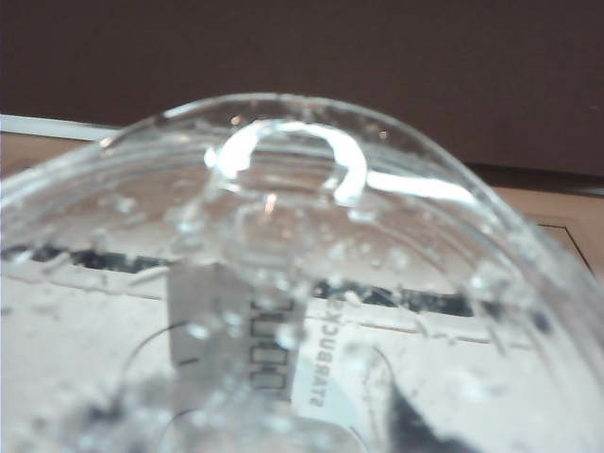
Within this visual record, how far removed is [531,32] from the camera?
255mm

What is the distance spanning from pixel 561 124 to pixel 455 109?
7.0cm

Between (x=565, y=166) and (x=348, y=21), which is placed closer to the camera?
(x=348, y=21)

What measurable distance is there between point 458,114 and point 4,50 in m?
0.32

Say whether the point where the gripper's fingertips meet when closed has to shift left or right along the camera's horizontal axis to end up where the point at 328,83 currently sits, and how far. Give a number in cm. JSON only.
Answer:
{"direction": "right", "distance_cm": 2.2}

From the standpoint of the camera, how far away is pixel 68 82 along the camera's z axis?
0.31 m

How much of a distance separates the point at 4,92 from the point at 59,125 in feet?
0.14

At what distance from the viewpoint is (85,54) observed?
299 mm

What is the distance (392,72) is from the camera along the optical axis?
280 mm

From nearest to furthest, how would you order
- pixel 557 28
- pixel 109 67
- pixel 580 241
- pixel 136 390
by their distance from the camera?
pixel 136 390 < pixel 557 28 < pixel 580 241 < pixel 109 67

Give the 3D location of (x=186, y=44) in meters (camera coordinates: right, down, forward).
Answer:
(-0.082, -0.122, 0.286)

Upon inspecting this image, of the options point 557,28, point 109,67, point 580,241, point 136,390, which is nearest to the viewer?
point 136,390

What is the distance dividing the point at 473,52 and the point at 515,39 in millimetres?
24

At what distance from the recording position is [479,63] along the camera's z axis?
270 mm

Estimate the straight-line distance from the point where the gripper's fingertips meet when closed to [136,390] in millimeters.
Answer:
53

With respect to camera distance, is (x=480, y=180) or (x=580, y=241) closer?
(x=580, y=241)

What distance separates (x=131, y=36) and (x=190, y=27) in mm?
42

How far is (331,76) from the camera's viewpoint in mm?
287

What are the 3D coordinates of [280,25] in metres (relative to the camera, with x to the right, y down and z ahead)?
(-0.018, -0.127, 0.271)

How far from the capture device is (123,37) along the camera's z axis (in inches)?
11.36

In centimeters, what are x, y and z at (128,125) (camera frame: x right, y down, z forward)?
(-14.0, -7.9, 33.2)

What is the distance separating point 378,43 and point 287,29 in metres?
0.06

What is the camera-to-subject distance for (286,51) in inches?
11.04

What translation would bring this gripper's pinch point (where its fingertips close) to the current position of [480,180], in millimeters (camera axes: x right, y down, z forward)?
(136, -73, 224)

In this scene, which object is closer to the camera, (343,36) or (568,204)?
(343,36)

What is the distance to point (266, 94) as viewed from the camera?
300mm
